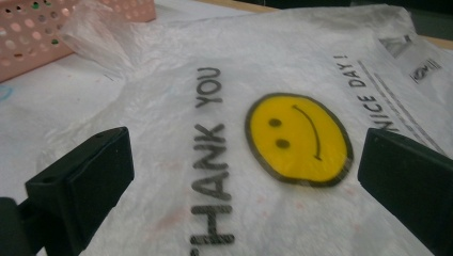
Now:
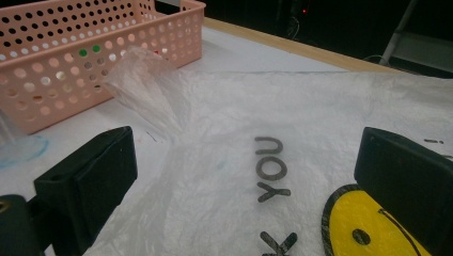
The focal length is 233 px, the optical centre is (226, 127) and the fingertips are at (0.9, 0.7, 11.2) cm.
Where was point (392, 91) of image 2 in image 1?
[311, 23]
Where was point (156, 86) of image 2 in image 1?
[108, 32]
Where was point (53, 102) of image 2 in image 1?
[13, 54]
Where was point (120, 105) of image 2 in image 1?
[78, 57]
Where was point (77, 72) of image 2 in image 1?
[32, 24]
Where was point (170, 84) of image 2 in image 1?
[122, 32]
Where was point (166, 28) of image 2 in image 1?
out of view
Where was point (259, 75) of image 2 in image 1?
[202, 21]
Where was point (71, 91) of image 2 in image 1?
[28, 43]
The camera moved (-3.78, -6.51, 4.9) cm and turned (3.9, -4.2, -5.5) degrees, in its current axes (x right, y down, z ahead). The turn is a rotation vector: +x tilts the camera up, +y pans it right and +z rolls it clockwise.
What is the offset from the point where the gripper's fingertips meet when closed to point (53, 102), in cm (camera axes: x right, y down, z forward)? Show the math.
Match in image 1: (13, 54)
Lens distortion: small
Without the rotation = (13, 54) rotated by (-3.9, 4.2, 5.5) degrees = (53, 57)
Shift in y = 57 - 102 = -45 px
Pixels from centre = 57 - 127 = -70 px
Depth = (focal length · move down - pixels from centre · move ahead) / shift = (233 · (-6.51) - (-70) · 4.9) / (-45) = (-1516.83 - (-343)) / (-45) = -1173.83 / (-45) = 26.1 cm
Right of the camera = (x - centre x) · depth / focal length = (53 - 226) · 26.1 / 233 = -19.4 cm
Down from the camera = (y - centre y) · depth / focal length = (102 - 127) · 26.1 / 233 = -2.8 cm
From the fingertips = (right, down, depth) - fingertips = (-19.4, -2.8, 26.1) - (0.9, 0.7, 11.2) = (-20.3, -3.5, 14.9) cm
Between the fingers? no
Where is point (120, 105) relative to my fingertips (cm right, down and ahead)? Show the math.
Match in image 1: (78, 57)
Lens distortion: small
Without the rotation = (78, 57) rotated by (-3.9, 4.2, 5.5) degrees = (110, 64)
Shift in y = 64 - 105 = -41 px
Pixels from centre = 64 - 127 = -63 px
Depth = (focal length · move down - pixels from centre · move ahead) / shift = (233 · (-6.51) - (-63) · 4.9) / (-41) = (-1516.83 - (-308.7)) / (-41) = -1208.13 / (-41) = 29.5 cm
Right of the camera = (x - centre x) · depth / focal length = (120 - 226) · 29.5 / 233 = -13.4 cm
Down from the camera = (y - centre y) · depth / focal length = (105 - 127) · 29.5 / 233 = -2.8 cm
From the fingertips = (right, down, depth) - fingertips = (-13.4, -2.8, 29.5) - (0.9, 0.7, 11.2) = (-14.3, -3.5, 18.3) cm
Between the fingers? no
